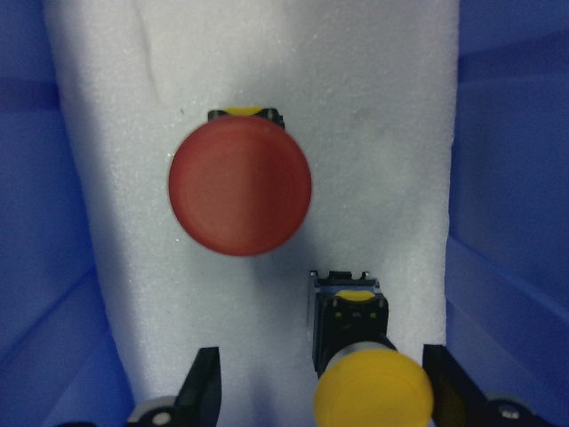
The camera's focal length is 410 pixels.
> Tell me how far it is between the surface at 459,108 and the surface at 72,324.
188 millimetres
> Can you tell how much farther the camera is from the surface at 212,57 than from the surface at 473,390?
55 millimetres
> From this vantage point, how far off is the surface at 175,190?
107 millimetres
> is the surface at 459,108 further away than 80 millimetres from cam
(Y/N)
Y
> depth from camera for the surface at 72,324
168 millimetres
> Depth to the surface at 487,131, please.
163 millimetres
